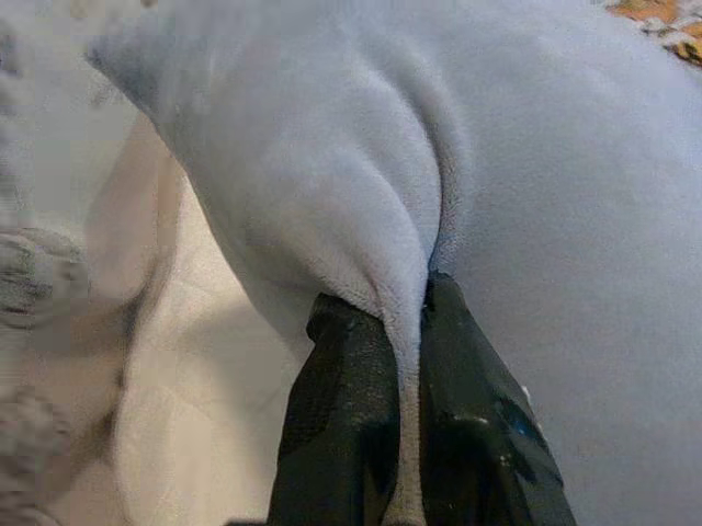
(1) what depth is the spot at <449, 95> at
Use cm.
Solution: About 10.7 cm.
(2) is the spot at <525, 129> behind the spot at <344, 285> depth-wise
Solution: Yes.
(3) What distance separates the spot at <194, 404> from the camera, in cm?
Solution: About 33.7 cm.
(4) What is the distance between the camera and the spot at <584, 384>, in cm?
Solution: About 9.2 cm.
(5) Any idea how far the spot at <525, 129> is from the spot at <4, 266>, in cm?
Solution: About 31.5 cm.
(6) How far into the scene is the spot at <4, 266>, counting from the camera, in cm?
Solution: About 27.9 cm.
(7) Give me the range from the camera to the spot at <45, 336>. Use cm.
Solution: About 29.1 cm.
